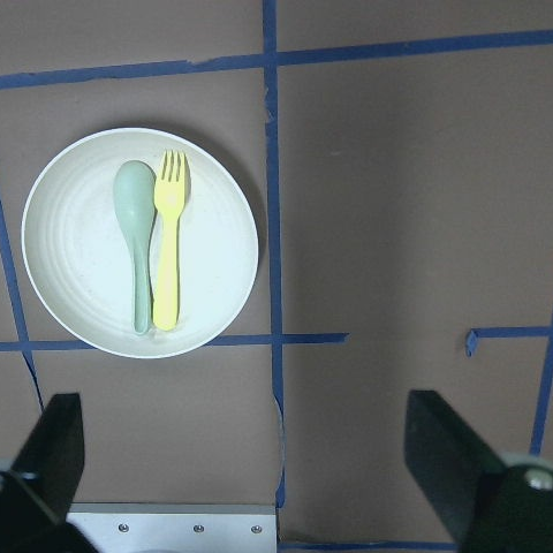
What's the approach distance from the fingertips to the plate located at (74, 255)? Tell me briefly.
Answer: Around 12.7 inches forward.
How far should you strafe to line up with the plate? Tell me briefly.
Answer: From here, 5.3 inches to the left.
